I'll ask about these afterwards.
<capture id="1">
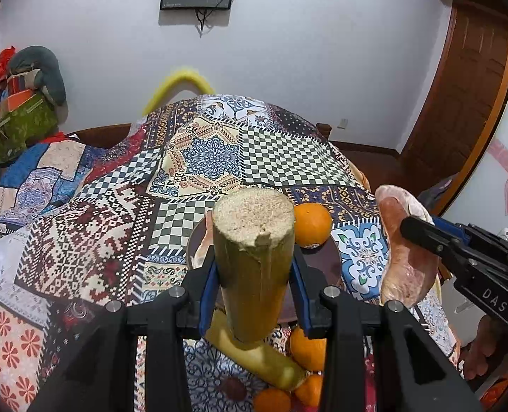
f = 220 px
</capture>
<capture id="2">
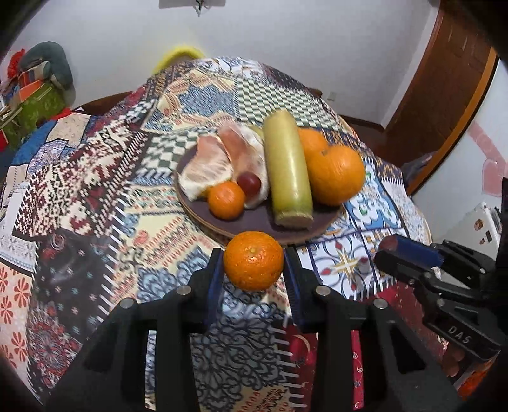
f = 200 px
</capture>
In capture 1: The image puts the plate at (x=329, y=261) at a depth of 10.4 inches.
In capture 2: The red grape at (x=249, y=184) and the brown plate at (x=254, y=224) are 1.5 inches apart.
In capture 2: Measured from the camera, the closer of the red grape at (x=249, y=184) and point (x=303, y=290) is point (x=303, y=290).
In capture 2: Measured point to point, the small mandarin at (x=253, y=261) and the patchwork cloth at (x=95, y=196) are 7.1 inches apart.
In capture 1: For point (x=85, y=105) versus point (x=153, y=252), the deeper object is point (x=85, y=105).
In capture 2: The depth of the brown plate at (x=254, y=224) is 7.2 inches.
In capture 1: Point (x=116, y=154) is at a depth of 17.5 inches.
